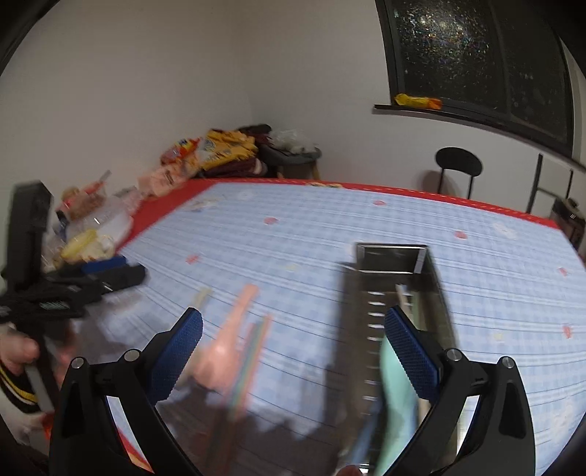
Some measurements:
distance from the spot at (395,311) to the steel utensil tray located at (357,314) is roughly 127 millimetres
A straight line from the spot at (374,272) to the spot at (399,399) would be 173 millimetres long.
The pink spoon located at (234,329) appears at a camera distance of 232 millimetres.
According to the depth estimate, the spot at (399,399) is 132 millimetres from the camera.
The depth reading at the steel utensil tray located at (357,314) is 218 millimetres.
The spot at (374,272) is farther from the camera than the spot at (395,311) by 181 millimetres.
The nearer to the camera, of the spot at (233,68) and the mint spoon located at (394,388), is the mint spoon located at (394,388).
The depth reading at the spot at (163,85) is 689 millimetres.
